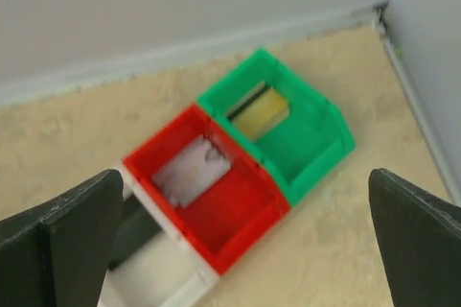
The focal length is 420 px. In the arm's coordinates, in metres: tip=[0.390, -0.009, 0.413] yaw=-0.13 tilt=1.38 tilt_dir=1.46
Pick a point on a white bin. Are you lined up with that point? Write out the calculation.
White bin: at (161, 295)
Spot straight below the gripper: (276, 301)
Error right in the picture ~ -0.143 m
Error up in the picture ~ 0.007 m
Picture right, in the arm's axes = (cos(yaw), sin(yaw)) = (cos(-0.13), sin(-0.13)) = (0.992, -0.130)
Picture up, in the arm's axes = (-sin(yaw), cos(yaw)) = (0.130, 0.992)
Move = error right * picture right + error up * picture up = -0.143 * (0.992, -0.130) + 0.007 * (0.130, 0.992) = (-0.141, 0.026) m
Target = tip + move = (0.390, -0.009) + (-0.141, 0.026) = (0.249, 0.017) m
Distance to move = sqrt((-0.141)**2 + 0.026**2) = 0.143 m
Lined up (within 0.02 m)? 0.143 >= 0.02, so no
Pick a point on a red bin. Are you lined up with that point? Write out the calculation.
Red bin: at (247, 228)
Spot straight below the gripper: (276, 301)
Error right in the picture ~ -0.031 m
Error up in the picture ~ 0.077 m
Picture right, in the arm's axes = (cos(yaw), sin(yaw)) = (cos(-0.13), sin(-0.13)) = (0.992, -0.130)
Picture up, in the arm's axes = (-sin(yaw), cos(yaw)) = (0.130, 0.992)
Move = error right * picture right + error up * picture up = -0.031 * (0.992, -0.130) + 0.077 * (0.130, 0.992) = (-0.021, 0.080) m
Target = tip + move = (0.390, -0.009) + (-0.021, 0.080) = (0.369, 0.071) m
Distance to move = sqrt((-0.021)**2 + 0.080**2) = 0.083 m
Lined up (within 0.02 m)? 0.083 >= 0.02, so no
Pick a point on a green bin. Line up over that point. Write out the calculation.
Green bin: at (319, 142)
Spot straight below the gripper: (276, 301)
Error right in the picture ~ 0.066 m
Error up in the picture ~ 0.203 m
Picture right, in the arm's axes = (cos(yaw), sin(yaw)) = (cos(-0.13), sin(-0.13)) = (0.992, -0.130)
Picture up, in the arm's axes = (-sin(yaw), cos(yaw)) = (0.130, 0.992)
Move = error right * picture right + error up * picture up = 0.066 * (0.992, -0.130) + 0.203 * (0.130, 0.992) = (0.092, 0.193) m
Target = tip + move = (0.390, -0.009) + (0.092, 0.193) = (0.482, 0.184) m
Distance to move = sqrt(0.092**2 + 0.193**2) = 0.214 m
Already lined up (within 0.02 m)? 0.214 >= 0.02, so no
